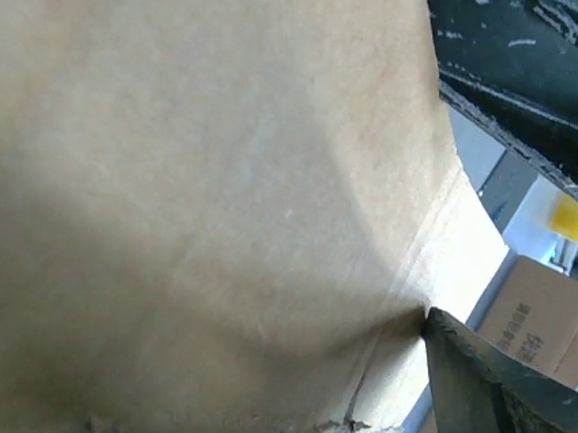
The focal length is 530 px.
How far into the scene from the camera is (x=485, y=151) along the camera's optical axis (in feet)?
1.159

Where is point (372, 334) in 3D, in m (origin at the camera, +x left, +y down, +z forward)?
(-0.019, 0.027, 0.119)

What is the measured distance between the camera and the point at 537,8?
8.2 cm

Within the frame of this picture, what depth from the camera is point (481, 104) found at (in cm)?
10.1

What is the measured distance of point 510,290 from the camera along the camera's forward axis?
23.49 inches

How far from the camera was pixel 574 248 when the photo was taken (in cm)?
90.3

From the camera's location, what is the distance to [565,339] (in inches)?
21.90

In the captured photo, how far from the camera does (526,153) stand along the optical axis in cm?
10.4

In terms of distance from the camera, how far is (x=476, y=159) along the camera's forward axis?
0.345 m

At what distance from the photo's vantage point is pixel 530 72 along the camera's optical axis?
0.095 m

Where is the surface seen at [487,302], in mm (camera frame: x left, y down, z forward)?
(-222, 97, 579)

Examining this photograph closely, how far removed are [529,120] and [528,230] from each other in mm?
538

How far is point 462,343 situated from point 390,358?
0.028m

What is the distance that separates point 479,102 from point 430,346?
6.5 centimetres

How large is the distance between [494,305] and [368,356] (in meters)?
0.529

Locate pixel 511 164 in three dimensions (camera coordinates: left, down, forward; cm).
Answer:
(-17.6, -4.1, 41.6)
